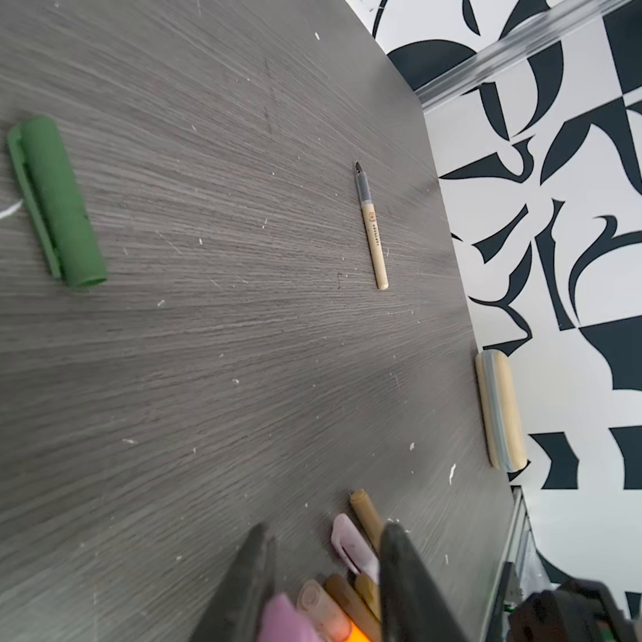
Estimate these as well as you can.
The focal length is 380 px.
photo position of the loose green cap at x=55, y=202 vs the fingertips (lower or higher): higher
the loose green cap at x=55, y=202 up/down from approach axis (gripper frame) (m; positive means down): -0.064
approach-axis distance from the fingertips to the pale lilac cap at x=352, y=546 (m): 0.097
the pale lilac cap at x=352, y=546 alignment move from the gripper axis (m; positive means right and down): [0.020, 0.135]
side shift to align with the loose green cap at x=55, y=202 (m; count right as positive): -0.094
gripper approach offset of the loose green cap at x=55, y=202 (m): 0.080
